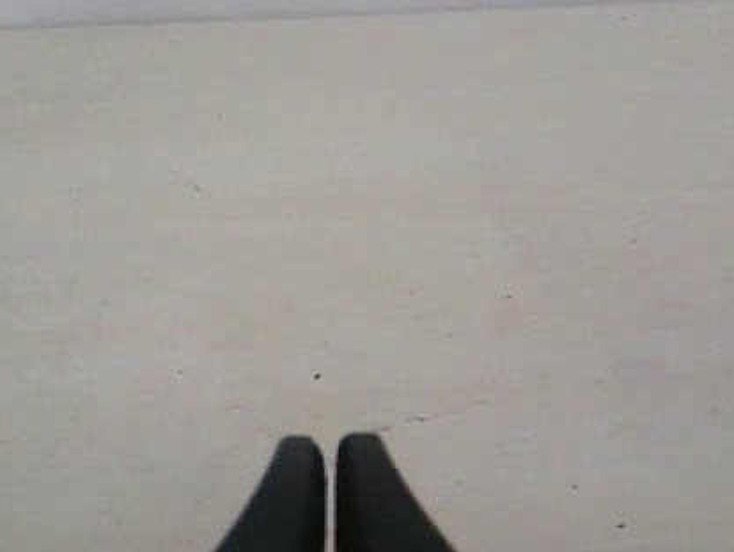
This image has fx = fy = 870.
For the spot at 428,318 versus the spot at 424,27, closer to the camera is the spot at 428,318.
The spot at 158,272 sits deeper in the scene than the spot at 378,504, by 0.335 metres.
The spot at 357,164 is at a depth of 0.511 metres.
